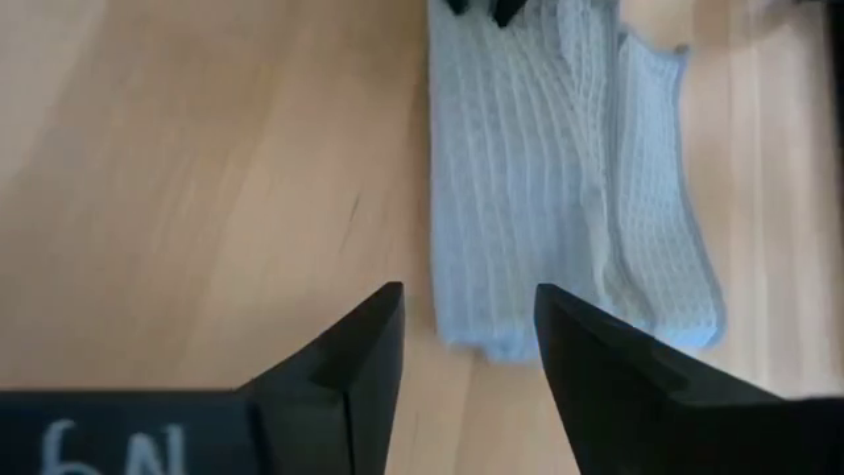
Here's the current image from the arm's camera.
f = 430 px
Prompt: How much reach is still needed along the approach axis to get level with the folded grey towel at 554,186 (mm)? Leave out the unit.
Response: 79

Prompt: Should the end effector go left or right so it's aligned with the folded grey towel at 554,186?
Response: right

